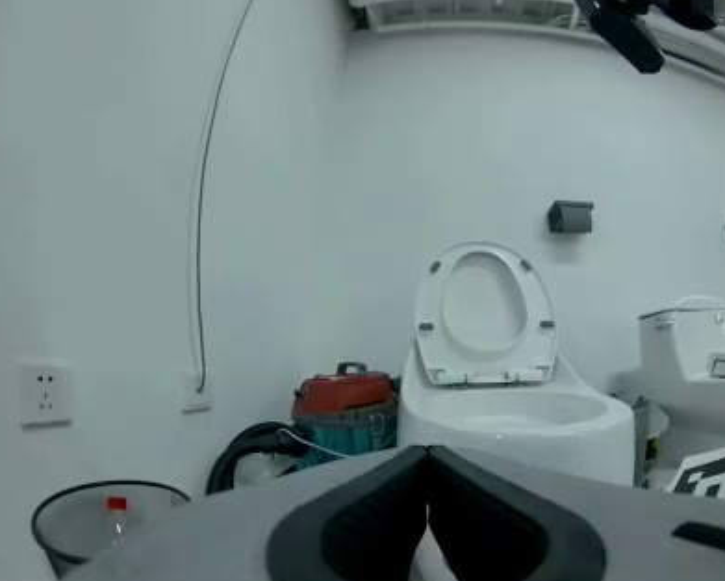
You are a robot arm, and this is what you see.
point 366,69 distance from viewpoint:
1519 millimeters
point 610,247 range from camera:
916 millimeters
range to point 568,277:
956 millimeters
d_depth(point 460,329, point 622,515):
655 millimeters
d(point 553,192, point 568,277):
409 millimeters
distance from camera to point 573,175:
1027 millimeters
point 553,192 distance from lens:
1043 millimeters
